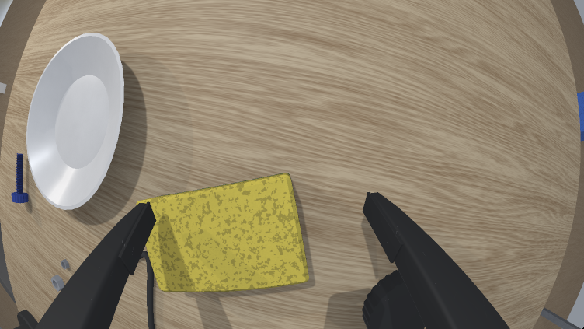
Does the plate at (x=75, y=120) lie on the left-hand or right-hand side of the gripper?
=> left
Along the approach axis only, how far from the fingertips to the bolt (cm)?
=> 4.5 centimeters
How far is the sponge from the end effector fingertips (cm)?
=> 2.2 centimeters
